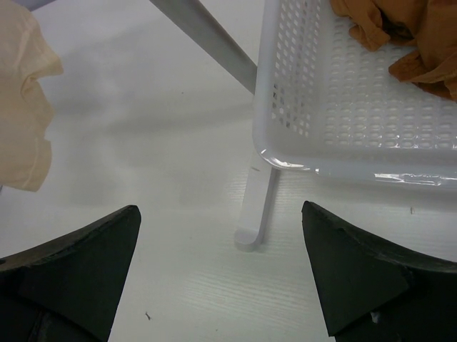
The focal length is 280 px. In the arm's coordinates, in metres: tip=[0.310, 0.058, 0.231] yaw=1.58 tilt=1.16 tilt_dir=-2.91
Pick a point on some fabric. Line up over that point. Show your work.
Fabric: pixel (424, 24)
Where the gripper would land: (309, 225)
Offset right in the image ≈ 0.133 m
Offset up in the image ≈ 0.174 m
Image right, in the arm's axes = (cos(yaw), sin(yaw)) = (cos(1.58), sin(1.58)) = (-0.009, 1.000)
Image up, in the arm's axes = (-sin(yaw), cos(yaw)) = (-1.000, -0.009)
Move = offset right × image right + offset up × image up = 0.133 × (-0.009, 1.000) + 0.174 × (-1.000, -0.009) = (-0.175, 0.131) m
Goal = tip + move = (0.310, 0.058) + (-0.175, 0.131) = (0.135, 0.189) m
Length of the move = √((-0.175)² + 0.131²) = 0.219 m
Lined up before the move (within 0.02 m)? 0.219 ≥ 0.02, so no
